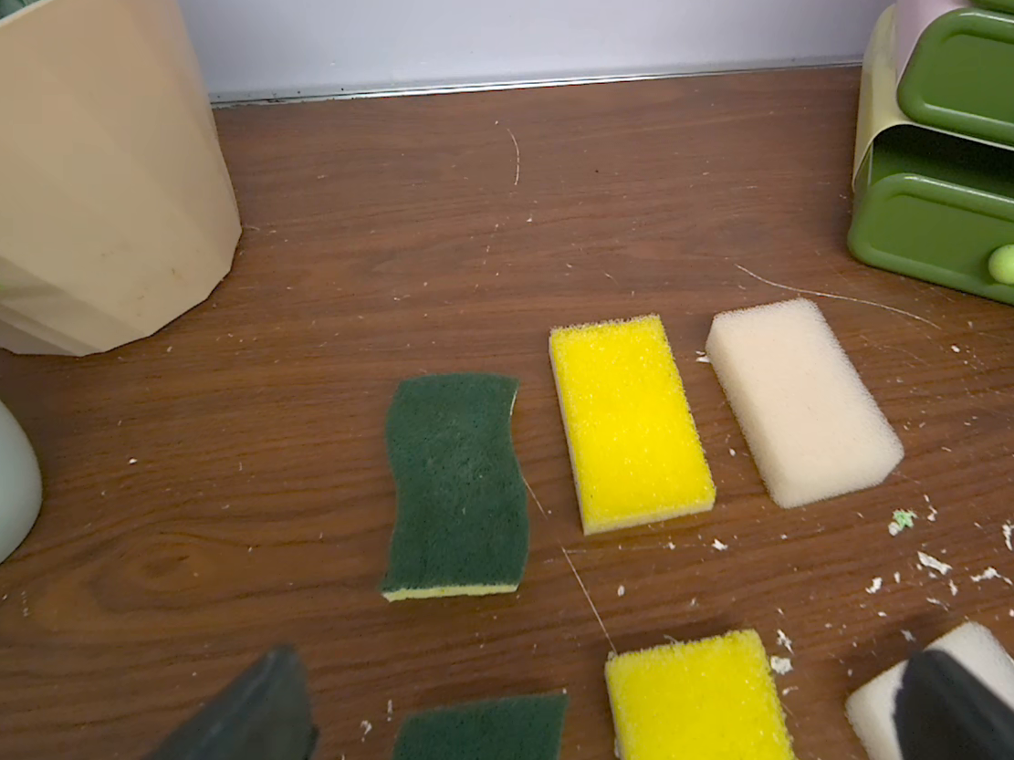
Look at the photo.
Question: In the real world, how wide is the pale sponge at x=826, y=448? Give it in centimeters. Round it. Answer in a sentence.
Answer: The real-world width of the pale sponge at x=826, y=448 is close to 7 cm.

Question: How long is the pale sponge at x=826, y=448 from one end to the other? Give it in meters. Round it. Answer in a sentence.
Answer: Measured end to end, the pale sponge at x=826, y=448 is approximately 0.11 m.

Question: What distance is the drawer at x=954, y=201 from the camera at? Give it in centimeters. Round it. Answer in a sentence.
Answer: Measured from the camera, the drawer at x=954, y=201 is 40 cm away.

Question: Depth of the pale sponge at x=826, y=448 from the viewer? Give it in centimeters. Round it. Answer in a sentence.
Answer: The pale sponge at x=826, y=448 appears at a camera distance of 33 cm.

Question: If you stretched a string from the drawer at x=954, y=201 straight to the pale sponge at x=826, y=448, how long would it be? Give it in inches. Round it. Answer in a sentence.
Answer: The distance separating the drawer at x=954, y=201 and the pale sponge at x=826, y=448 is roughly 7 in.

